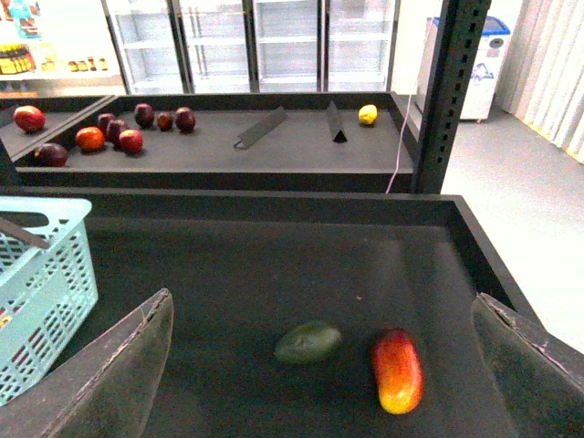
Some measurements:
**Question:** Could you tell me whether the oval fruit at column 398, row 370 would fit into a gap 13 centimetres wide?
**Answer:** yes

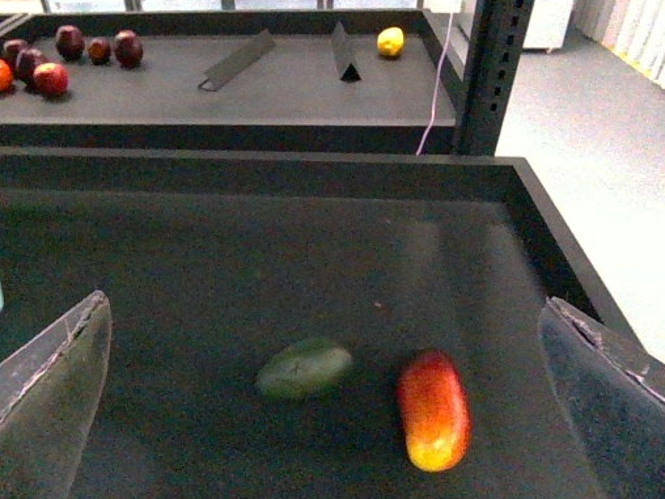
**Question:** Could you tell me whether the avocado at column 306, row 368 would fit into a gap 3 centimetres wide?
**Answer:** no

